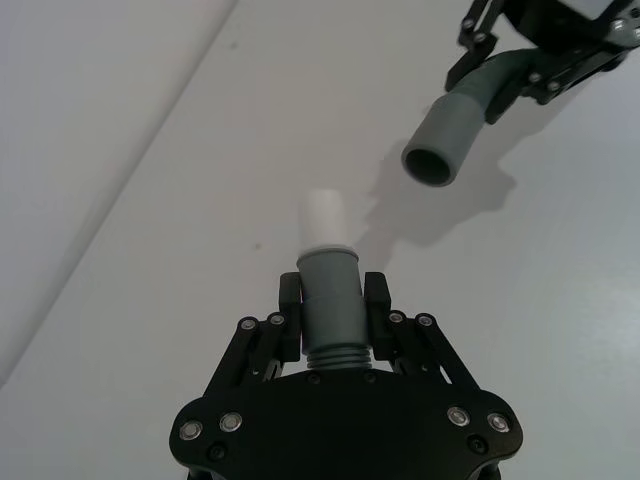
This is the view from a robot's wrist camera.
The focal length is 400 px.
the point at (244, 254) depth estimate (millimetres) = 283
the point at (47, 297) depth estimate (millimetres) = 278
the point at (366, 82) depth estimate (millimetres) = 382
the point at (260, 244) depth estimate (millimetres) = 287
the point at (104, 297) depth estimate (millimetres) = 274
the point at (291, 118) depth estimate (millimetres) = 363
